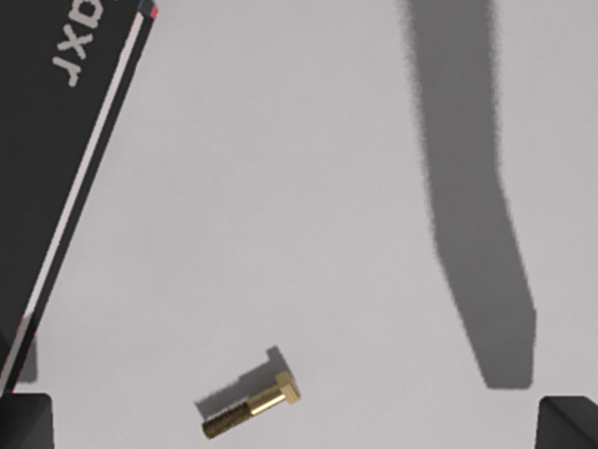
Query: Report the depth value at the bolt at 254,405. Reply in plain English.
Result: Somewhere near 13.2 centimetres.
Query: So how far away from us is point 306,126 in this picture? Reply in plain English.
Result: About 13.0 centimetres.
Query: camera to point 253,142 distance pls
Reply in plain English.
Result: 12.9 centimetres or so.
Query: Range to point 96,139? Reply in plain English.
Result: Maybe 12.5 centimetres.
